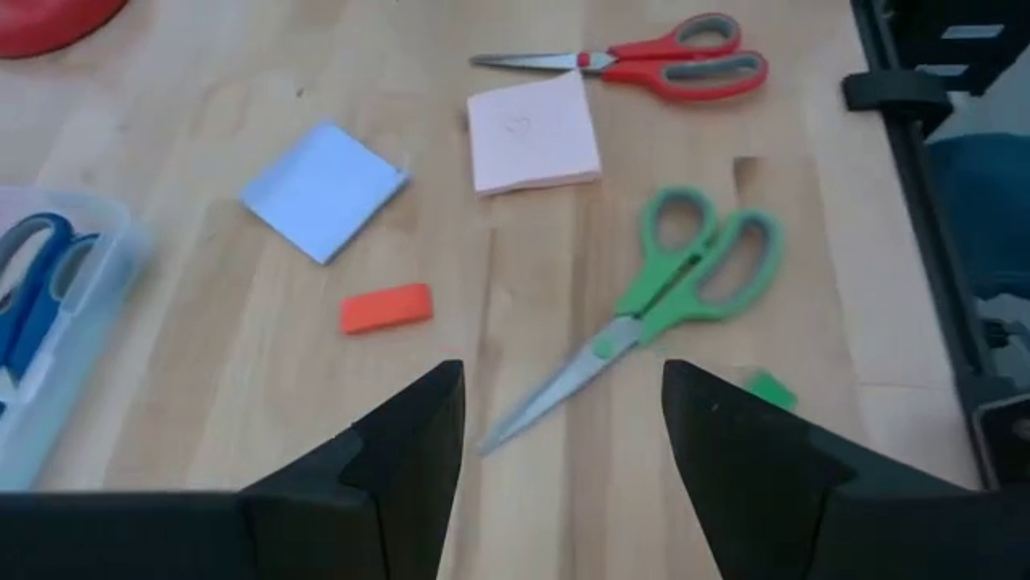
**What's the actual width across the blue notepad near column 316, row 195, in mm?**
about 76 mm

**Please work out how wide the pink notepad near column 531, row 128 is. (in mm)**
about 74 mm

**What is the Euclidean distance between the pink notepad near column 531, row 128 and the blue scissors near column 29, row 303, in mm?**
about 301 mm

